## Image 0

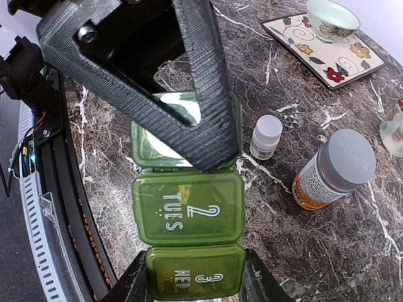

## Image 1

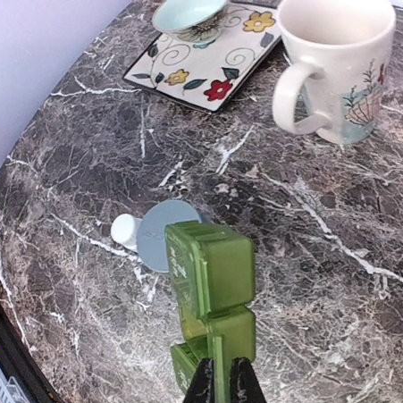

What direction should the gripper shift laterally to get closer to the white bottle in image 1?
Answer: left
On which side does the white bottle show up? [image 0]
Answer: right
